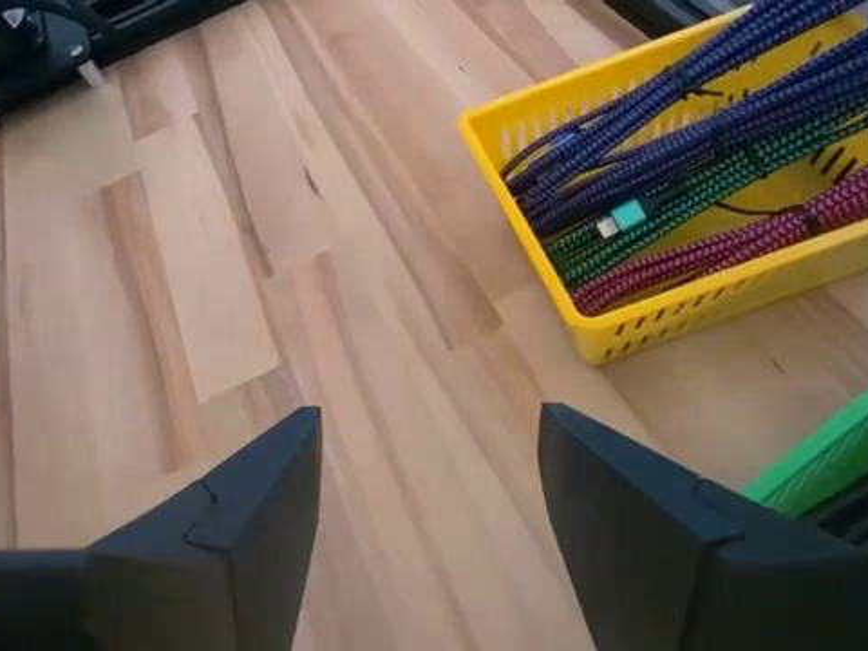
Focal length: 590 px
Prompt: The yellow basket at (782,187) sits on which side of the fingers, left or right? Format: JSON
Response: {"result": "right"}

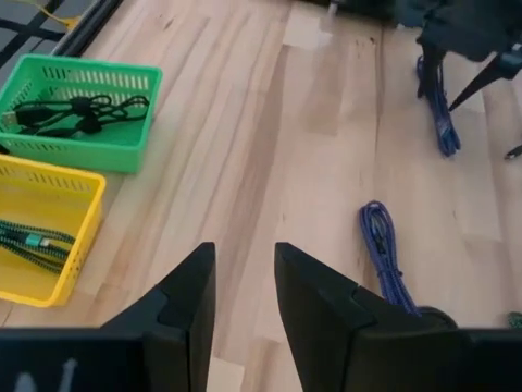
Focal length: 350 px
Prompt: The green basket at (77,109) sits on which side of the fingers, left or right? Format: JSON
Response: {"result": "left"}

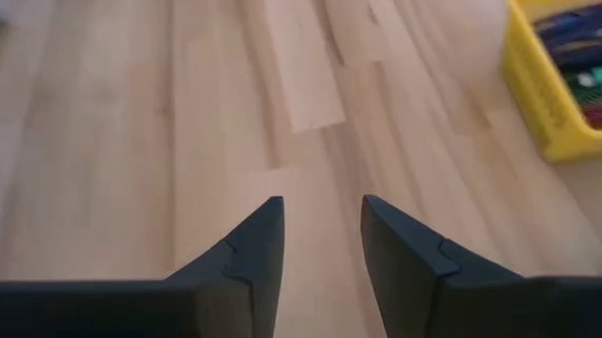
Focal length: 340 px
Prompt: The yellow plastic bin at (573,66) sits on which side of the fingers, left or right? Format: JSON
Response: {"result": "right"}

